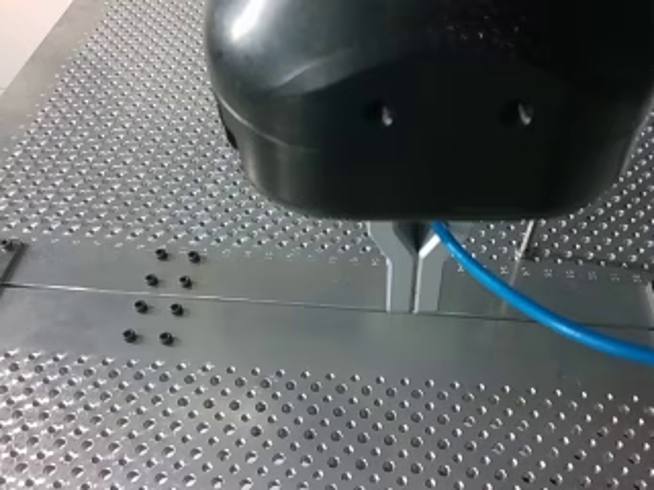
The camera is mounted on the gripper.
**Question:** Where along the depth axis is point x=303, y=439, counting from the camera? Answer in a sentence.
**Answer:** The distance between the lens and point x=303, y=439 is 18.1 inches.

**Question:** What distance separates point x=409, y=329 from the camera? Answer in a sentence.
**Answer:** In this image, the depth of point x=409, y=329 is roughly 20.6 inches.

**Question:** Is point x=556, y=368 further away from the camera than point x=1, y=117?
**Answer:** No

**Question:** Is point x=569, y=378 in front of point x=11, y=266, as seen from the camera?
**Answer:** Yes

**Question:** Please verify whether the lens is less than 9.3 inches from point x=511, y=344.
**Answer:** No

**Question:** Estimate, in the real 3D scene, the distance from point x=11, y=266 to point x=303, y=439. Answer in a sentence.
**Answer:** Measured in 3D, the distance from point x=11, y=266 to point x=303, y=439 is 12.5 inches.

